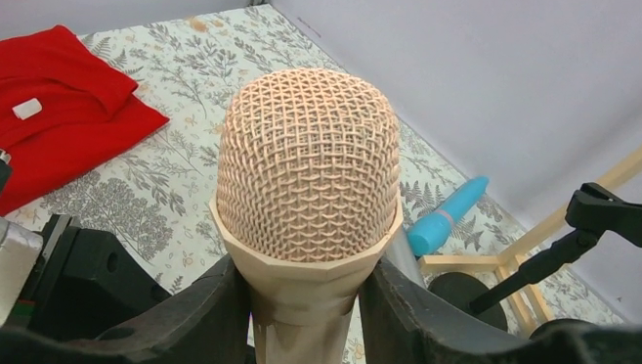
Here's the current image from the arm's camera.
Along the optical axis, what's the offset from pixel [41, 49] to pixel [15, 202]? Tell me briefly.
Looks like -11.1 centimetres.
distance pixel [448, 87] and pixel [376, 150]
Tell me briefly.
64.6 centimetres or so.
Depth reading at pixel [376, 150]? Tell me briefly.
It's about 9.7 centimetres away.
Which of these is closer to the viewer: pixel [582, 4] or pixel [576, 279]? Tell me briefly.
Pixel [582, 4] is nearer the lens.
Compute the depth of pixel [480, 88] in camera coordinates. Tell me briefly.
I'd estimate 66.5 centimetres.
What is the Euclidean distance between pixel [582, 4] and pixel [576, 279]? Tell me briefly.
Straight line: 39.1 centimetres.
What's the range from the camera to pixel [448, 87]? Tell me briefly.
Its depth is about 69.7 centimetres.
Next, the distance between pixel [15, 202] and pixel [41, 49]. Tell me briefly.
~21.4 centimetres
